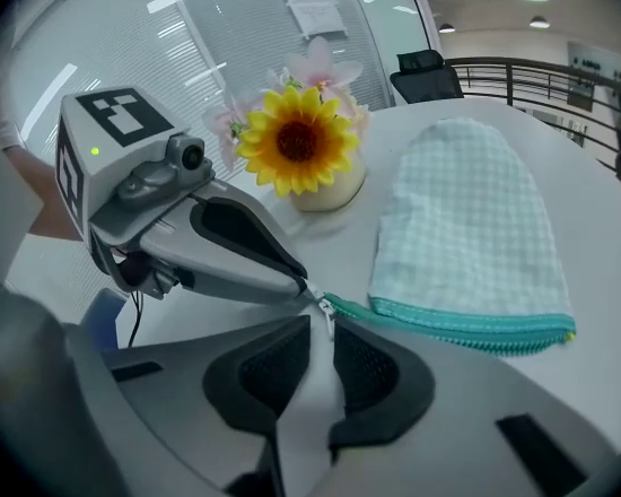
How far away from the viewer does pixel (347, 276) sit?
roughly 14.3 cm
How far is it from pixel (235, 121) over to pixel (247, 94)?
roughly 4.2 cm
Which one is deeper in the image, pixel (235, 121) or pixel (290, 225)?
pixel (290, 225)
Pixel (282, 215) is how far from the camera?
roughly 25.8 cm
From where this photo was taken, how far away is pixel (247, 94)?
roughly 14.5 cm
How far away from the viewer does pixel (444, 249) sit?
roughly 9.9 cm
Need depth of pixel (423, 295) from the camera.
roughly 9.0 cm
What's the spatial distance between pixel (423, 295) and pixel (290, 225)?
roughly 18.0 cm
